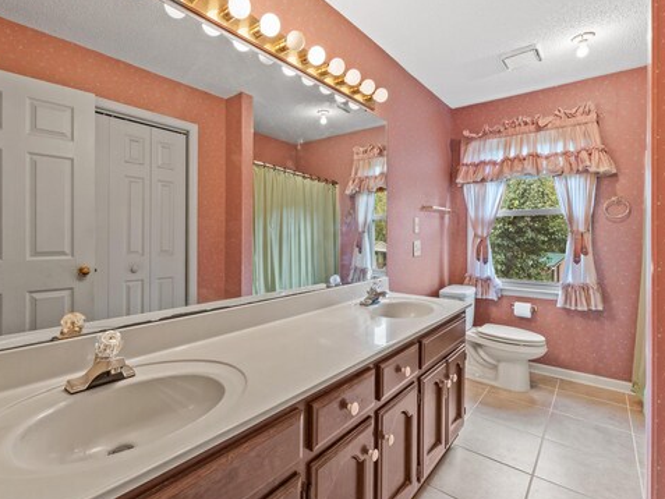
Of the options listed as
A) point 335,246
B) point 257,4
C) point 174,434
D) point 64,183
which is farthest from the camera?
point 335,246

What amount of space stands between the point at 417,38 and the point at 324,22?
709 millimetres

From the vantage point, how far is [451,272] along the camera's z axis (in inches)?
134

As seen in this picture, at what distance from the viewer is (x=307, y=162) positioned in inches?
65.3

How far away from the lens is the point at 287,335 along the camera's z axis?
4.22 ft

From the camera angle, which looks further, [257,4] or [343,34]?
[343,34]

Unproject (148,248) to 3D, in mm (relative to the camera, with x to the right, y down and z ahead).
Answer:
(-597, -4, 1071)

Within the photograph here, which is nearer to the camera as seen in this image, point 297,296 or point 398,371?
point 398,371

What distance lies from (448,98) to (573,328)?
222 cm

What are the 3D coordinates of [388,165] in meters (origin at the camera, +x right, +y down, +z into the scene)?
(0.37, -0.57, 2.29)

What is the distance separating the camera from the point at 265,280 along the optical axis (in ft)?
4.84

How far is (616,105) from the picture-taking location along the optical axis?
8.70 feet

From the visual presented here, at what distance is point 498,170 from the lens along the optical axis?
9.93 ft

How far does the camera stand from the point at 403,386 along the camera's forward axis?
1.35 metres

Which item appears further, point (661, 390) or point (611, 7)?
point (611, 7)

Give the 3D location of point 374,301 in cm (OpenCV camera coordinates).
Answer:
(22, 29, 192)

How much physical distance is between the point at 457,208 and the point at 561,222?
0.84m

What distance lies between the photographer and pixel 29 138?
816 mm

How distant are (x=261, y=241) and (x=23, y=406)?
2.94 feet

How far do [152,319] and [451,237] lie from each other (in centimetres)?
292

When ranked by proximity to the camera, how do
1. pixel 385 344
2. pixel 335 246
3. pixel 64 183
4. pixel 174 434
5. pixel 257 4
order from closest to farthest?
pixel 174 434
pixel 64 183
pixel 385 344
pixel 257 4
pixel 335 246

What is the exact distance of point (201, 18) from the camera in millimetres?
1167

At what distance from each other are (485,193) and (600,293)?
3.78 feet
